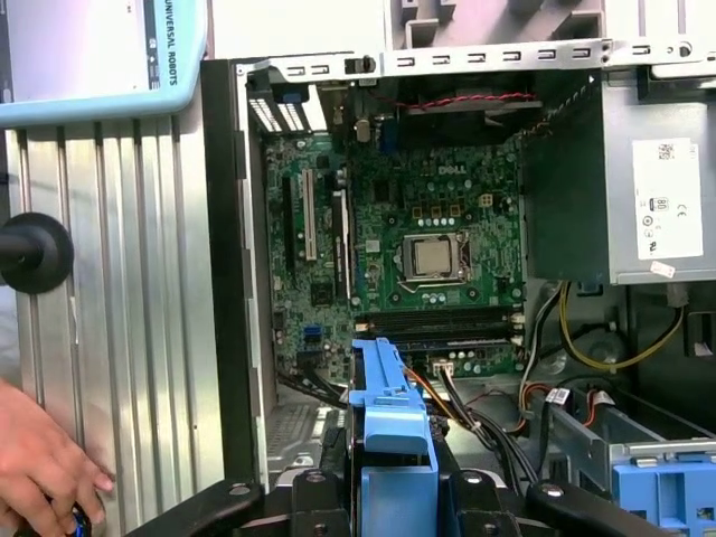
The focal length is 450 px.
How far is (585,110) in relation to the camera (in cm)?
30.8

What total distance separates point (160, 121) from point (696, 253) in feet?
1.558

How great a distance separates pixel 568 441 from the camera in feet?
1.134

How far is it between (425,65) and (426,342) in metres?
0.247

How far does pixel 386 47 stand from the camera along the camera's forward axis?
44.7 cm

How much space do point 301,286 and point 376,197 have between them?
4.45 inches

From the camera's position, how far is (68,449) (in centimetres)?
43.6

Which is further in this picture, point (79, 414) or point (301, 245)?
point (79, 414)

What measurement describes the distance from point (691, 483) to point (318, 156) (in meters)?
0.383

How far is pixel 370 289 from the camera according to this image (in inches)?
16.99

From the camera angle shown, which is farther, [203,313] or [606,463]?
[203,313]

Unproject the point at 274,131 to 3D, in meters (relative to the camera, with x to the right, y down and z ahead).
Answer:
(-0.077, -0.135, 0.417)

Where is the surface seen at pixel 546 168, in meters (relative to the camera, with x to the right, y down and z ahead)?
(0.164, -0.092, 0.381)

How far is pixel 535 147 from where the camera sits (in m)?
0.403

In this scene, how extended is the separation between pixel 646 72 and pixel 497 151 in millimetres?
156

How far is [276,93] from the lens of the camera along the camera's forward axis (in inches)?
11.68

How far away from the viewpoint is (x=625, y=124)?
287 millimetres

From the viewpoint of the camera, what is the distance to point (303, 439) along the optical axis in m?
0.341

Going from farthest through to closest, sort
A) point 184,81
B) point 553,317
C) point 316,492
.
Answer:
point 553,317 > point 184,81 > point 316,492

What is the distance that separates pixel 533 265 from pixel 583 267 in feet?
0.327

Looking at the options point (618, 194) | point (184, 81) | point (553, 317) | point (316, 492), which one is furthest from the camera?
point (553, 317)

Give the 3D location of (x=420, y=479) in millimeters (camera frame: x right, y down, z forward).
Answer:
(17, 55, 119)

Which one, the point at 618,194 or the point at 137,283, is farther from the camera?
the point at 137,283
